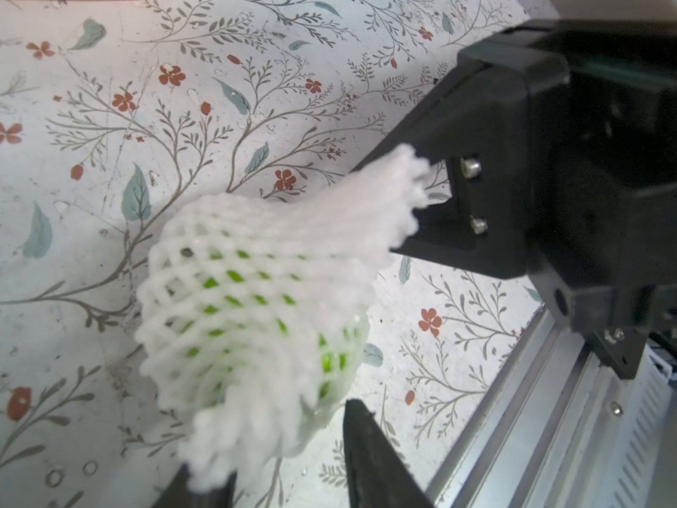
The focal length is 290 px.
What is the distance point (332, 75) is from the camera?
0.760ft

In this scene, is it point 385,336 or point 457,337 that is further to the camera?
point 457,337

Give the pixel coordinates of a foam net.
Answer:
(260, 281)

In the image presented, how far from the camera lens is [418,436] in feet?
0.569

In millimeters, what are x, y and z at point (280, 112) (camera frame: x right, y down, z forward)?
(-42, -92, 196)

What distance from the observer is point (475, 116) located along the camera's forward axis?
3.46 inches

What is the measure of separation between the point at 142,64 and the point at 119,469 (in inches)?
7.91

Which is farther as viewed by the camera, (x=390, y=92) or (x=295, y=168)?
(x=390, y=92)

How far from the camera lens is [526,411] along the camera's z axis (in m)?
0.219

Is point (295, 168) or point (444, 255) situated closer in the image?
point (444, 255)

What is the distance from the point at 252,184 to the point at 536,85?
0.135m

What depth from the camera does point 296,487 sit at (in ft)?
0.442

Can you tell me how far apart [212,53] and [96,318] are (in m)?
0.172

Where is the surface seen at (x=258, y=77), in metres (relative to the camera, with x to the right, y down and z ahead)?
(-0.058, -0.118, 0.197)

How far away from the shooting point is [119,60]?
15.3cm

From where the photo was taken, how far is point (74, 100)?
13.5cm

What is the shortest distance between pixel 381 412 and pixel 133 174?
7.17 inches

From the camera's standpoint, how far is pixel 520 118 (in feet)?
0.279
